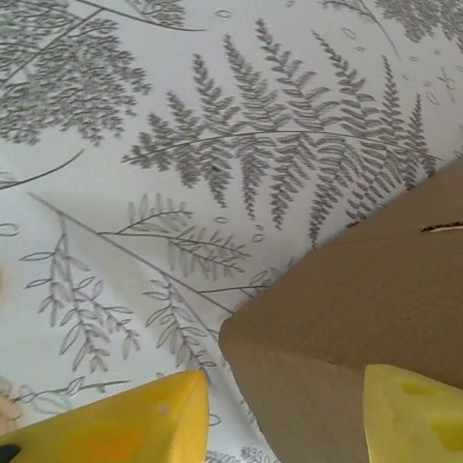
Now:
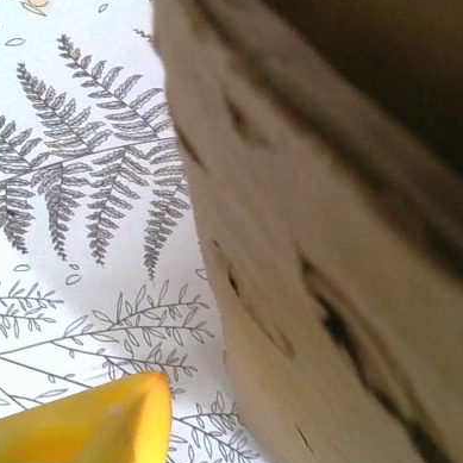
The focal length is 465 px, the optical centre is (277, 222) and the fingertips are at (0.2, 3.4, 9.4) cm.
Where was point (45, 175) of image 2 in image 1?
[242, 142]
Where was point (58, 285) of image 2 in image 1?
[247, 240]
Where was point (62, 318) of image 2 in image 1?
[249, 270]
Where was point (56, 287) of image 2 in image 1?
[245, 242]
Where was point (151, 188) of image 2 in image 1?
[317, 173]
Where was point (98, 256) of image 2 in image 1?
[277, 222]
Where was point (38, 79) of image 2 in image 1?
[240, 53]
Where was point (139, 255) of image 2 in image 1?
[306, 227]
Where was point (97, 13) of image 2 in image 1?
[285, 7]
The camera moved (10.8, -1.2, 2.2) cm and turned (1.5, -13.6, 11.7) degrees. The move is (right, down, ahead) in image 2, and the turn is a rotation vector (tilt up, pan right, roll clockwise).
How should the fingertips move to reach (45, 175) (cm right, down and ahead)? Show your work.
Match in image 1: (242, 142)
Lens distortion: small
Corrected for the turn = (242, 142) rotated by (-1.5, 13.6, -11.7) degrees = (338, 151)
Disparity in x = 338 - 45 = 293 px
Pixels from centre = 338 - 277 = 61 px
Depth = (focal length * move right - pixels from centre * move ahead) / disparity = (465 * 10.8 - 61 * 2.2) / 293 = (5022 - 134.2) / 293 = 4887.8 / 293 = 16.7 cm
Right of the camera = (x - centre x) * depth / focal length = (45 - 277) * 16.7 / 465 = -8.3 cm
Down from the camera = (y - centre y) * depth / focal length = (175 - 222) * 16.7 / 465 = -1.7 cm
Offset = (right, down, depth) - fingertips = (-8.3, -1.7, 16.7) - (0.2, 3.4, 9.4) = (-8.5, -5.1, 7.3) cm
Between the fingers? no
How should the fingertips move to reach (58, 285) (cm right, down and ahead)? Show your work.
Match in image 1: (247, 240)
Lens distortion: small
Corrected for the turn = (247, 240) rotated by (-1.5, 13.6, -11.7) degrees = (363, 247)
Disparity in x = 363 - 58 = 305 px
Pixels from centre = 363 - 277 = 86 px
Depth = (focal length * move right - pixels from centre * move ahead) / disparity = (465 * 10.8 - 86 * 2.2) / 305 = (5022 - 189.2) / 305 = 4832.8 / 305 = 15.8 cm
Right of the camera = (x - centre x) * depth / focal length = (58 - 277) * 15.8 / 465 = -7.4 cm
Down from the camera = (y - centre y) * depth / focal length = (285 - 222) * 15.8 / 465 = 2.1 cm
Offset = (right, down, depth) - fingertips = (-7.4, 2.1, 15.8) - (0.2, 3.4, 9.4) = (-7.6, -1.3, 6.4) cm
Between the fingers? no
